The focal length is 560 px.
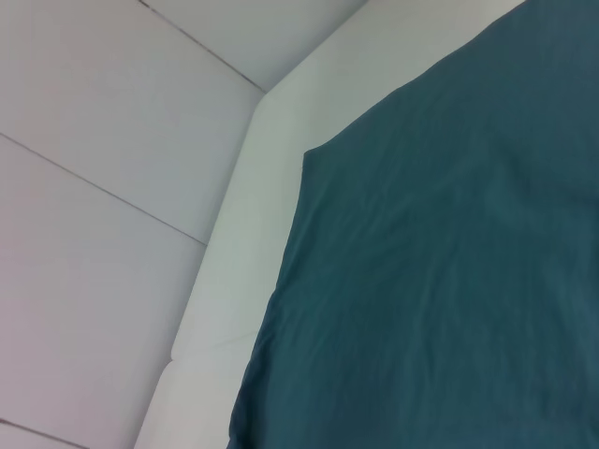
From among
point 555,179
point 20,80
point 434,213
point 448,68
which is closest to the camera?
point 555,179

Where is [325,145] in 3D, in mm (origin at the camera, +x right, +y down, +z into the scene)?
(28, -115, 800)

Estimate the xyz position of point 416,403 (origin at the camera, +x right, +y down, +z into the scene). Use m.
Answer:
(0.084, 0.135, 0.434)

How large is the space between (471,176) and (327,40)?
622 millimetres

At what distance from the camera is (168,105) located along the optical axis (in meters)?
1.082

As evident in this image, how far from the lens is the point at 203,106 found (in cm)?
112.9

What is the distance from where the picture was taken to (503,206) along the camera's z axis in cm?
46.4

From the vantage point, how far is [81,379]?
0.850 metres

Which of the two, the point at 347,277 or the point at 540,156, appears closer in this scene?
the point at 540,156

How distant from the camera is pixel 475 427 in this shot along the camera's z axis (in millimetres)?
381

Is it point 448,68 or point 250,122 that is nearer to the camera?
point 448,68

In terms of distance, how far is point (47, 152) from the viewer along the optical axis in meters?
0.921

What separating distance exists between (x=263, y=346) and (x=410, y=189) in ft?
0.794

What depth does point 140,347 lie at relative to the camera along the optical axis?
2.992ft

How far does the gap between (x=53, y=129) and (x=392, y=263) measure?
663 millimetres

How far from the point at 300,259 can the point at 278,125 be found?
0.410 meters

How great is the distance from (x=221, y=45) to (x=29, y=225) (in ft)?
1.705

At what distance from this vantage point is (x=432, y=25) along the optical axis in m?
0.730

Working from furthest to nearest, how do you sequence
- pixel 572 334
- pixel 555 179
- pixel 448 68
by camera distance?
pixel 448 68 > pixel 555 179 > pixel 572 334

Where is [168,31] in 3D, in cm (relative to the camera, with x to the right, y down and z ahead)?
(-27.0, -38.5, 112.4)

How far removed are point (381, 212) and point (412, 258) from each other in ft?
0.310

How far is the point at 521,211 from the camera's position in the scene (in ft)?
1.458
